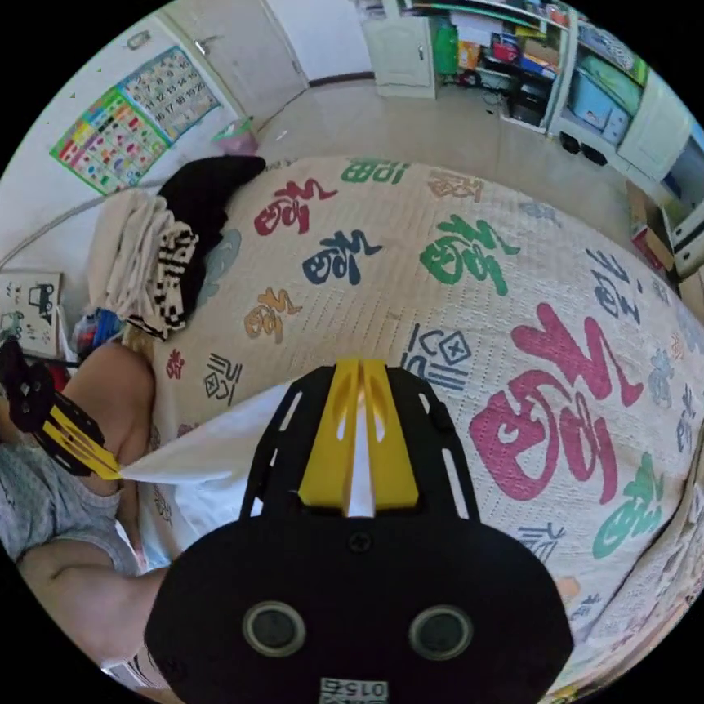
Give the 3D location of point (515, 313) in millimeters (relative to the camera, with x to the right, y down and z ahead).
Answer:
(150, -38, 177)

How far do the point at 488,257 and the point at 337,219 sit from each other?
0.556 ft

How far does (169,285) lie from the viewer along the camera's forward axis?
0.248 meters

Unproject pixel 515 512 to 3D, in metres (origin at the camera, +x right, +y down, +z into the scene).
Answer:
(0.145, 0.141, 0.139)

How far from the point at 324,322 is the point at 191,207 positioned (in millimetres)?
260

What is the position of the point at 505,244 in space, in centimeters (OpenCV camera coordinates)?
(15.8, -11.5, 19.2)

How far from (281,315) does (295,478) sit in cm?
19.4

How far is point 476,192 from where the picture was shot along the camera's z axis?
0.213 meters

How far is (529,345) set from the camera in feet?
0.551

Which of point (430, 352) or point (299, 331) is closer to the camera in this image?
point (430, 352)

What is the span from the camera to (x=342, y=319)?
0.703 ft

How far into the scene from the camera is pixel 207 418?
235mm

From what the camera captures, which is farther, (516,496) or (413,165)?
(413,165)

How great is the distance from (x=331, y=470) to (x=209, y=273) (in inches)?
13.17

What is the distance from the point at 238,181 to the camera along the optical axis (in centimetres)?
28.8

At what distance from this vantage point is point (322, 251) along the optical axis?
236 millimetres

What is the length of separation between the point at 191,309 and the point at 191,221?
12.1 centimetres

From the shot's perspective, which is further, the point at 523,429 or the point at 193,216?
the point at 193,216

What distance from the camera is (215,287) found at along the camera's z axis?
0.274m

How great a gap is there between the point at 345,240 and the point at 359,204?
0.055 metres

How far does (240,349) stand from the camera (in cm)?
23.6
